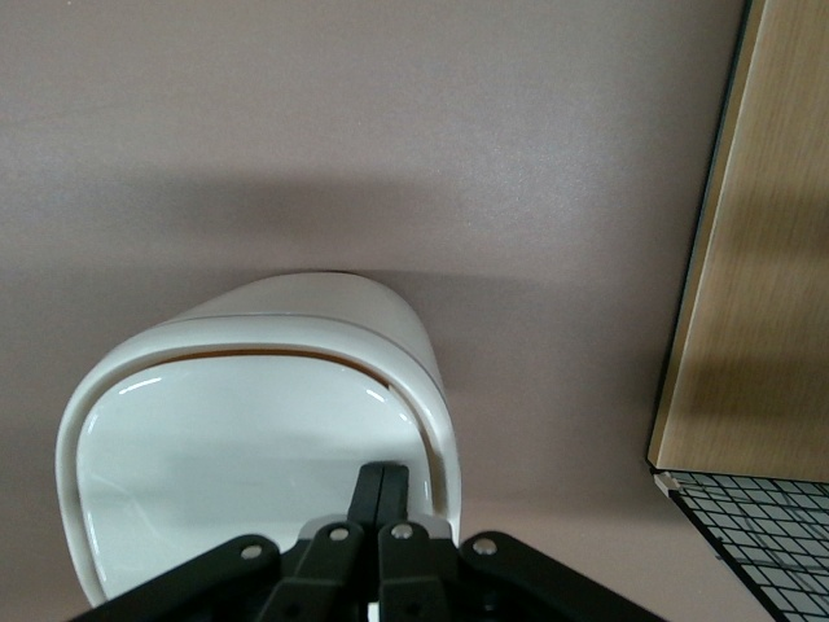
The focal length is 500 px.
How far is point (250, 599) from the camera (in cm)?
9.5
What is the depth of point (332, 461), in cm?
15.7
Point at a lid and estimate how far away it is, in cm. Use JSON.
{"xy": [209, 450], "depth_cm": 15.5}
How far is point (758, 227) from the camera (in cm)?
26.0
